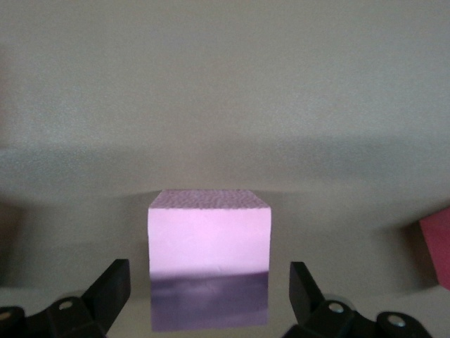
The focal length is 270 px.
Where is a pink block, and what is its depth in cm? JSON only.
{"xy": [434, 225], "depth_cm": 19.9}
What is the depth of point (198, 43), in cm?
17.7
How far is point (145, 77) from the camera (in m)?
0.18
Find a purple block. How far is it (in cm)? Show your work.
Location: (209, 235)
Opposite edges: (150, 260), (268, 260)
Apparent size = 268 − 150 = 118 px
True size ≈ 5.7 cm
Depth = focal length × true size / apparent size = 270 × 5.7 / 118 = 13.0 cm
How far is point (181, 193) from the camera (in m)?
0.17
